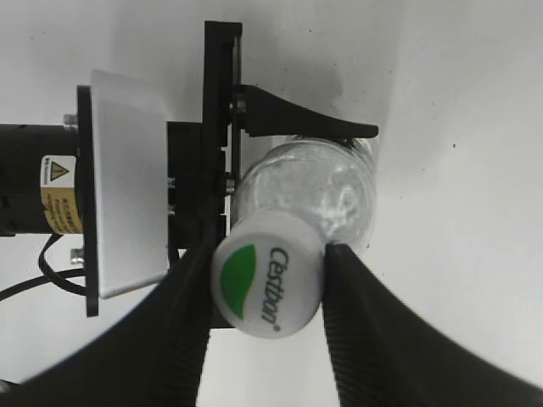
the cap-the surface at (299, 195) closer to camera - The cap.
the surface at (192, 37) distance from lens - 0.273m.
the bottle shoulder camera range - 0.168m.
